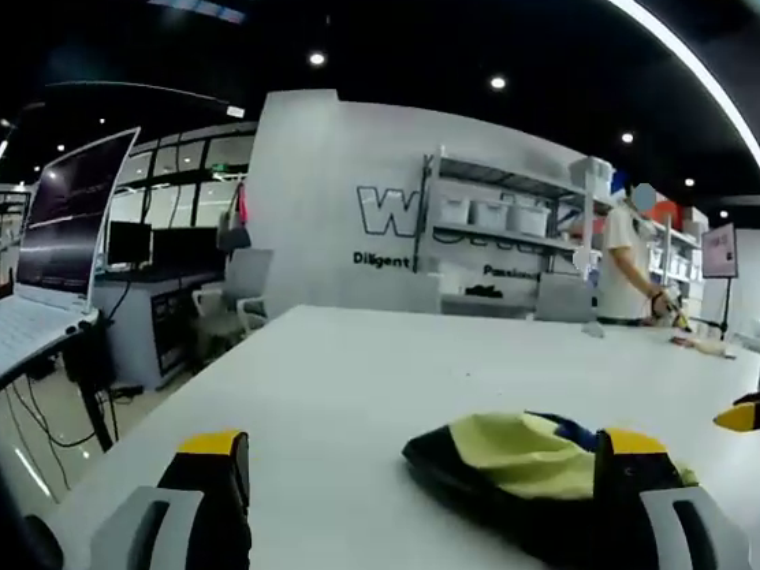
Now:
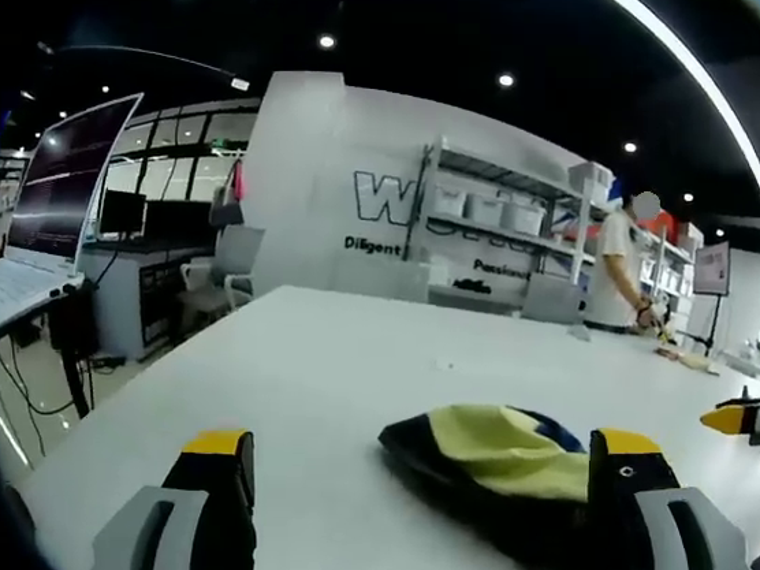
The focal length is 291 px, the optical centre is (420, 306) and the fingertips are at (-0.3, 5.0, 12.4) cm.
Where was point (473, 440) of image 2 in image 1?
[494, 448]
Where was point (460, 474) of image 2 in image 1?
[483, 482]
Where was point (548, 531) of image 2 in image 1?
[572, 531]
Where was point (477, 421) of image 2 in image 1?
[498, 428]
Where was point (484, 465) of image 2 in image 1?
[506, 471]
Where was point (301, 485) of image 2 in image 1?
[327, 502]
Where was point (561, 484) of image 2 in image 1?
[581, 484]
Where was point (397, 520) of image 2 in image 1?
[425, 530]
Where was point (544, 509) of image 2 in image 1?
[566, 509]
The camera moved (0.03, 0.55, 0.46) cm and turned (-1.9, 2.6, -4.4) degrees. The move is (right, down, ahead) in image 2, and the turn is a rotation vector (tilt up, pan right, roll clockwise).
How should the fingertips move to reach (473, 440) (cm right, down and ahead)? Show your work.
Same point in image 1: (494, 448)
Lens distortion: too large to triangulate
Estimated depth: about 25.6 cm
Right of the camera: about 5.1 cm
Down from the camera: about 12.9 cm
From the fingertips = (right, down, depth) - fingertips = (5.1, 12.9, 25.6) - (-0.3, 5.0, 12.4) = (5.4, 7.9, 13.2) cm
Would the fingertips close on that exact spot? no
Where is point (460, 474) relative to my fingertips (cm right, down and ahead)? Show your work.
Same point in image 1: (483, 482)
Lens distortion: too large to triangulate
Estimated depth: about 22.9 cm
Right of the camera: about 3.6 cm
Down from the camera: about 15.1 cm
From the fingertips = (right, down, depth) - fingertips = (3.6, 15.1, 22.9) - (-0.3, 5.0, 12.4) = (3.9, 10.1, 10.5) cm
Would the fingertips close on that exact spot? no
